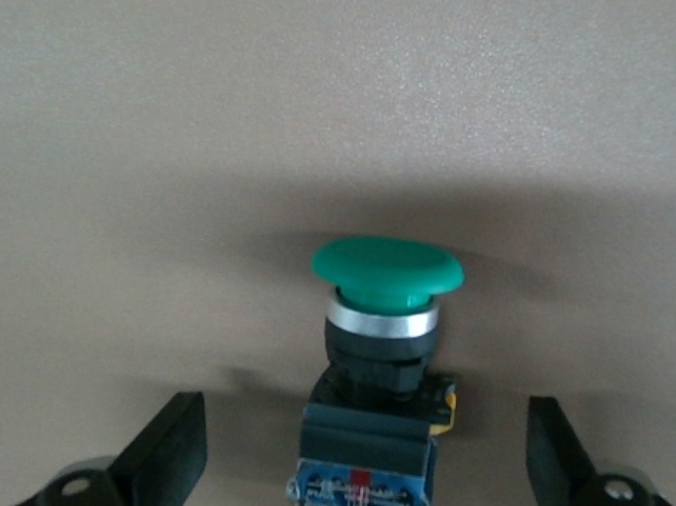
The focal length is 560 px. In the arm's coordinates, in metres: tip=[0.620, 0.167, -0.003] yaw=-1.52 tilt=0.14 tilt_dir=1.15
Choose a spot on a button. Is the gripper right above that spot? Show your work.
Button: pixel (380, 358)
Spot straight below the gripper: (371, 410)
Error right in the picture ≈ 0.007 m
Error up in the picture ≈ 0.025 m
Picture right, in the arm's axes = (cos(yaw), sin(yaw)) = (cos(-1.52), sin(-1.52)) = (0.051, -0.999)
Picture up, in the arm's axes = (-sin(yaw), cos(yaw)) = (0.999, 0.051)
Move = error right × picture right + error up × picture up = 0.007 × (0.051, -0.999) + 0.025 × (0.999, 0.051) = (0.025, -0.006) m
Target = tip + move = (0.620, 0.167) + (0.025, -0.006) = (0.645, 0.161) m
Length of the move = √(0.025² + (-0.006)²) = 0.026 m
Lined up (within 0.02 m)? 0.026 ≥ 0.02, so no
